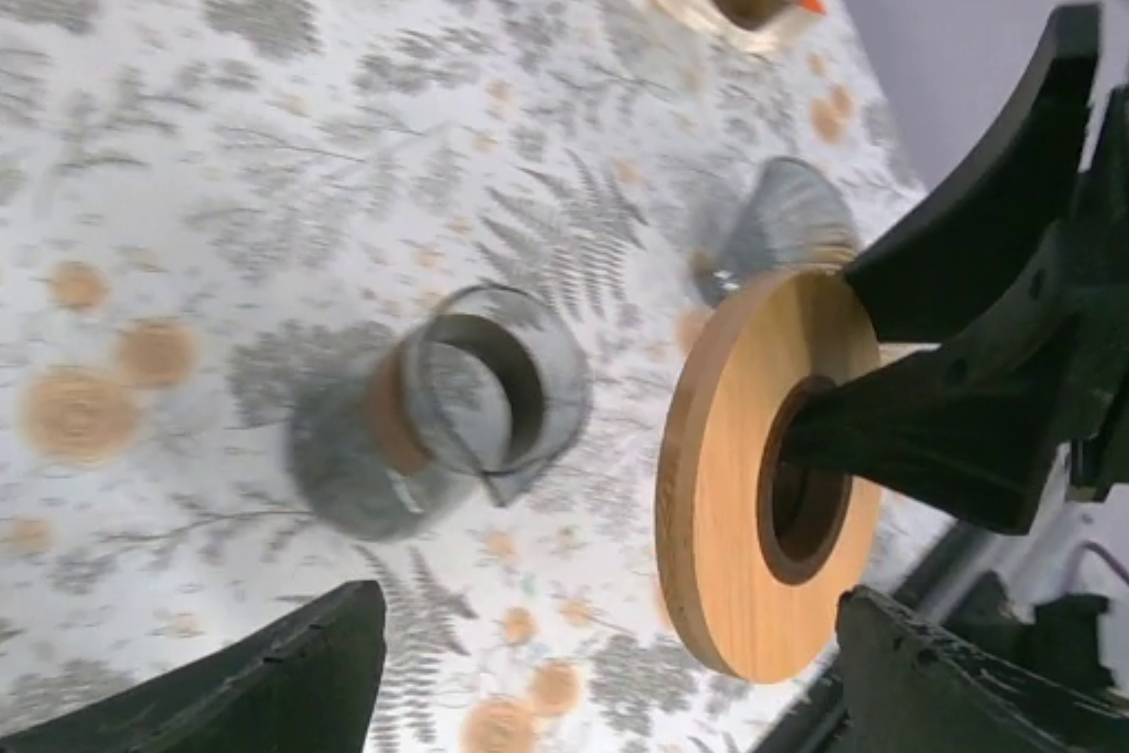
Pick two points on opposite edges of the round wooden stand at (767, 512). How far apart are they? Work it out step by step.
True size ≈ 11.4 cm
Edges: (767, 275), (767, 681)
Size in pixels = 681 - 275 = 406 px
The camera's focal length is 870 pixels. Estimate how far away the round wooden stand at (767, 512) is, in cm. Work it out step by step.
Distance = focal length * true size / size in pixels = 870 * 11.4 / 406 = 24.4 cm
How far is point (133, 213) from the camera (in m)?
0.374
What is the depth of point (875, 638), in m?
0.125
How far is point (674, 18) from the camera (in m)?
0.626
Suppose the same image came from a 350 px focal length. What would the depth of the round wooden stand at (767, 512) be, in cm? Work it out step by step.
Distance = focal length * true size / size in pixels = 350 * 11.4 / 406 = 9.8 cm
